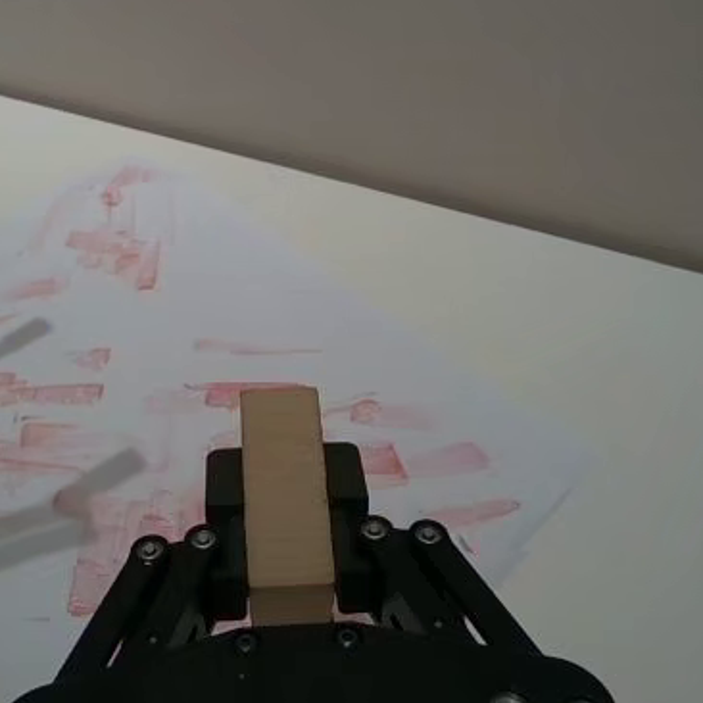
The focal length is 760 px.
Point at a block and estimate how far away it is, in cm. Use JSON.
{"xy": [283, 508], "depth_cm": 15.0}
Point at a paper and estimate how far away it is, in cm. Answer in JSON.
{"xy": [133, 314], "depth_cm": 34.9}
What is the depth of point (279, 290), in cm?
35.6
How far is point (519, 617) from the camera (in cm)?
25.6
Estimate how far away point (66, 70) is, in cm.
49.7
